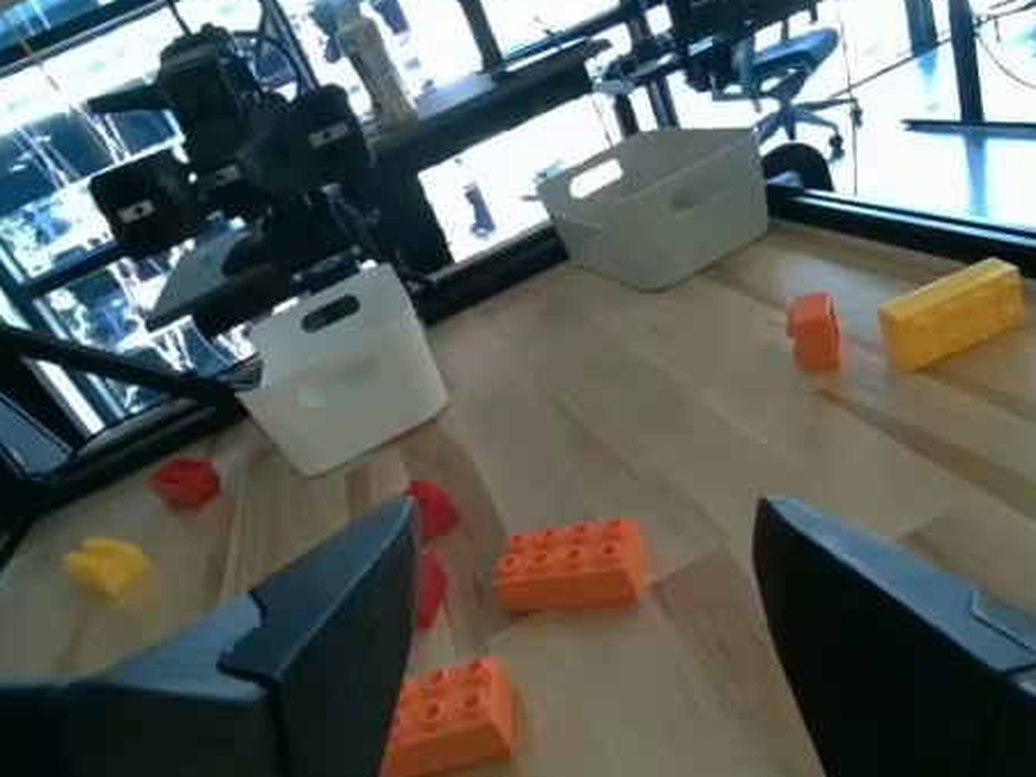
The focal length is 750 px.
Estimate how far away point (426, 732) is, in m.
0.28
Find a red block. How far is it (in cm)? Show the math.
Location: (435, 504)
Edge pixels: (426, 482), (443, 537)
Span in the image = sqrt((443 - 426)^2 + (537 - 482)^2) = 58 px
Real span: about 3.2 cm
Depth = focal length * real span / span in the image = 750 * 3.2 / 58 = 41.4 cm
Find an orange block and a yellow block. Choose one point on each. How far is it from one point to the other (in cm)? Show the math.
Orange block: at (451, 732), depth: about 27.1 cm
Yellow block: at (965, 306), depth: about 36.7 cm
Gap across the image: about 29.7 cm
Depth gap = 36.7 - 27.1 = 9.6 cm
Total distance = sqrt(gap across the image^2 + depth gap^2) = sqrt(29.7^2 + 9.6^2) = 31.2 cm
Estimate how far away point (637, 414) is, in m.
0.45
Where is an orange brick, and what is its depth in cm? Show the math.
Location: (814, 329)
Edge pixels: (806, 295), (821, 369)
Span in the image = sqrt((821 - 806)^2 + (369 - 295)^2) = 76 px
Real span: about 4.3 cm
Depth = focal length * real span / span in the image = 750 * 4.3 / 76 = 42.4 cm
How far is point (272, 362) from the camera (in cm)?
64.5
